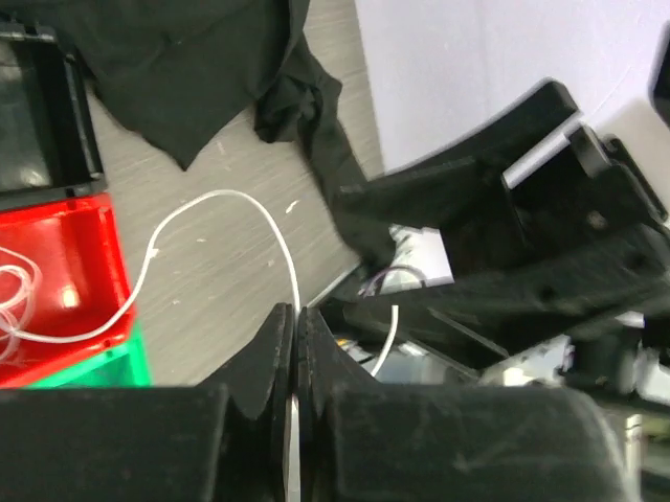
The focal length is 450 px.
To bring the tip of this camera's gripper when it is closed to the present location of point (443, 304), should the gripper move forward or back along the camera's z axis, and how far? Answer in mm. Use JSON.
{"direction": "forward", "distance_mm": 43}

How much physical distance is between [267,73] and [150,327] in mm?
318

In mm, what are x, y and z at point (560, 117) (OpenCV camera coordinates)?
(101, -60, 211)

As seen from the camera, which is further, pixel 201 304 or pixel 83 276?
pixel 201 304

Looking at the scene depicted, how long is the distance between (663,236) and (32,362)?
0.382 meters

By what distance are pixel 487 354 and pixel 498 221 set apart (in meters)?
0.069

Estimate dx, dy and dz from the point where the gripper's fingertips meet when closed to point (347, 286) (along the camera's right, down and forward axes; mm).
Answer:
(33, 40, 617)

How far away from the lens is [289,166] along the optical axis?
640mm

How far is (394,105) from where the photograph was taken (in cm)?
83.1

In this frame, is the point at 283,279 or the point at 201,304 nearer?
the point at 201,304

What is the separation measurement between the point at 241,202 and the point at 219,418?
1.811ft

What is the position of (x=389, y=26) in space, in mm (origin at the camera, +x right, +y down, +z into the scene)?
(91, -379, 770)

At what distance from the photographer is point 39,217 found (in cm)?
30.2

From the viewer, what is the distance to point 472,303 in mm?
190

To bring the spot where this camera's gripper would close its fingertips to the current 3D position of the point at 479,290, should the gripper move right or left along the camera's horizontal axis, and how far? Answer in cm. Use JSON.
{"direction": "right", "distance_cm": 7.3}

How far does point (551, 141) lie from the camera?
0.796ft

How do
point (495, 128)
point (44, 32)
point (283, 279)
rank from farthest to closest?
point (283, 279), point (44, 32), point (495, 128)

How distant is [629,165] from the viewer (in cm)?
20.3

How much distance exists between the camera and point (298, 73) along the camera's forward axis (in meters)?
0.535

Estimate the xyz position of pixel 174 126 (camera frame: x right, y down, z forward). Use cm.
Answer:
(-17.1, -13.3, 47.0)

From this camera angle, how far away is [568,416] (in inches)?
1.30

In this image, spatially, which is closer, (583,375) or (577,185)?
(577,185)

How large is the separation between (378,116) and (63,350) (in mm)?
683

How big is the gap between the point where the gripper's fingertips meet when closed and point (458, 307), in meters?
0.079

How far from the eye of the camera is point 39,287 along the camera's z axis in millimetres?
368

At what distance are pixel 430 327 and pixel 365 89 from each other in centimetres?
67.3

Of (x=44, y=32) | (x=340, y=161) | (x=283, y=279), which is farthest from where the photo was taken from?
(x=340, y=161)
